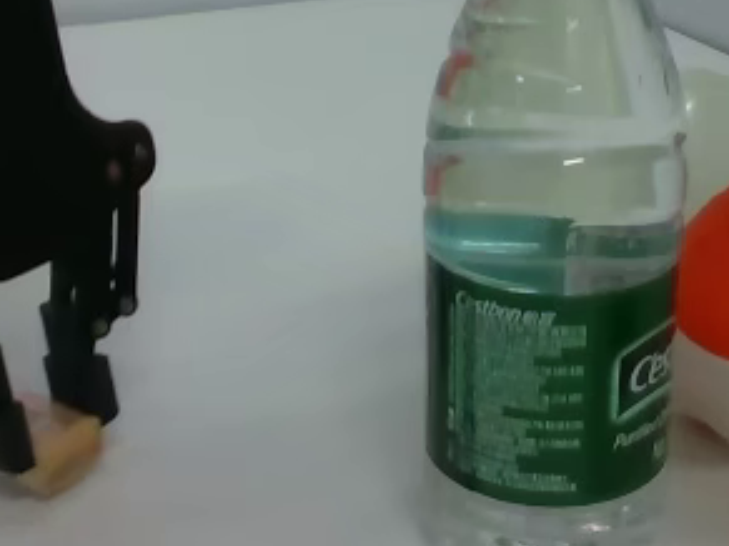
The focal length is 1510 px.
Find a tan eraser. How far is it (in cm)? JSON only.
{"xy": [68, 439], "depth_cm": 40.2}
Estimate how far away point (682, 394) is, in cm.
39.9
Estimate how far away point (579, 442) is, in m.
0.34
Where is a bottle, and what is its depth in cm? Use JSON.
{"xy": [552, 171], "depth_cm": 32.3}
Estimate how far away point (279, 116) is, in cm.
68.8
